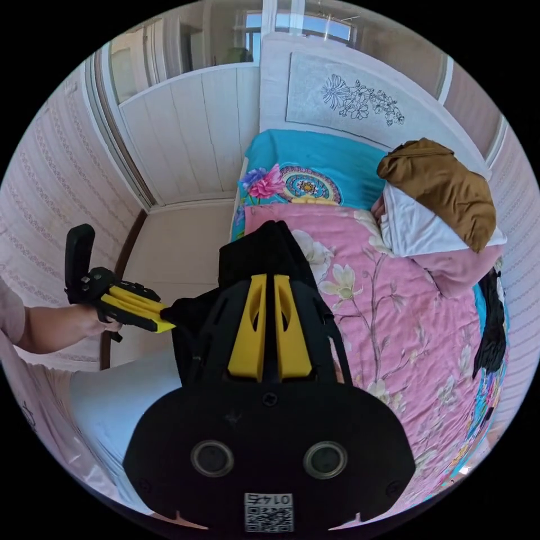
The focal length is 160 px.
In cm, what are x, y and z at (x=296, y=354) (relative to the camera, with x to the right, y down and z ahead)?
(1.1, 3.5, 6.5)

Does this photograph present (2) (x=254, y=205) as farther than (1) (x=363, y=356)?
Yes

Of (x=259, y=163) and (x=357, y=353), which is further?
(x=259, y=163)

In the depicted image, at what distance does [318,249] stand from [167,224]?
1603 mm

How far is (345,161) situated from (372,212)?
331 mm

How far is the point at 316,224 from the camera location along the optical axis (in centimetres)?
45.9

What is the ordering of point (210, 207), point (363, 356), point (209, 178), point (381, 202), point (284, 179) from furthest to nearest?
1. point (210, 207)
2. point (209, 178)
3. point (284, 179)
4. point (381, 202)
5. point (363, 356)

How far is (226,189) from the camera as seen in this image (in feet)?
4.26

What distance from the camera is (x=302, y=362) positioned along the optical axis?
62 millimetres

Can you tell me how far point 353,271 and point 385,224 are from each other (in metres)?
0.22

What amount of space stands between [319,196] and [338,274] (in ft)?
1.03

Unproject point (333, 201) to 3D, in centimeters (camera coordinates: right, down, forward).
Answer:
(22.3, -27.4, 51.2)

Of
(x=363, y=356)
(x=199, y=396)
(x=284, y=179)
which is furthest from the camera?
(x=284, y=179)

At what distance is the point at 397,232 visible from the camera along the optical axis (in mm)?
394

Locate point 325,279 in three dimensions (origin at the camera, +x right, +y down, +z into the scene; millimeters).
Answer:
(135, 9, 390)

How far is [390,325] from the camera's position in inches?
13.57

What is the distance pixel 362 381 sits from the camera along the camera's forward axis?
0.30m

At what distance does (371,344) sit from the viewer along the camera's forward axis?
32.9 centimetres

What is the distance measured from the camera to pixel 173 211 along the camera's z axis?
143.0 centimetres

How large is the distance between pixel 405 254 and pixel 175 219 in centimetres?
181.4

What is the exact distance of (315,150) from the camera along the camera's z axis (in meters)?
0.61

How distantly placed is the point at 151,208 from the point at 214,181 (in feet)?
3.08

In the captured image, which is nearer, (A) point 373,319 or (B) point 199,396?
(B) point 199,396
